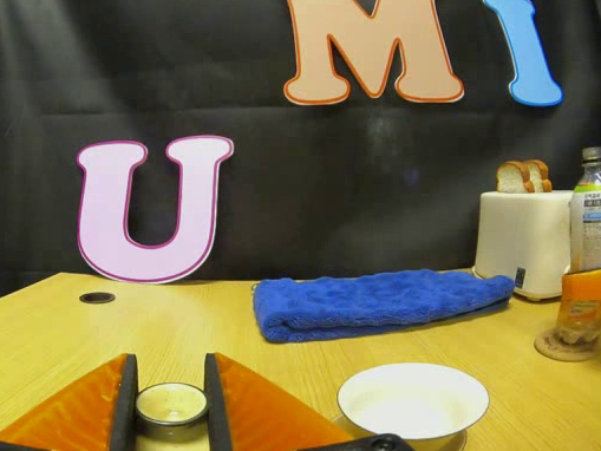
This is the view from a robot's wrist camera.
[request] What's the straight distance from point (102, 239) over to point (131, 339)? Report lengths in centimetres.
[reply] Taking depth into account, point (102, 239) and point (131, 339) are 31.1 cm apart.
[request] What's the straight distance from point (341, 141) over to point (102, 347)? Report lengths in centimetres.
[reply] Taking depth into account, point (341, 141) and point (102, 347) are 52.9 cm apart.
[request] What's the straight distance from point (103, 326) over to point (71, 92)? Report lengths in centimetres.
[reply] Taking depth into account, point (103, 326) and point (71, 92) are 49.5 cm apart.
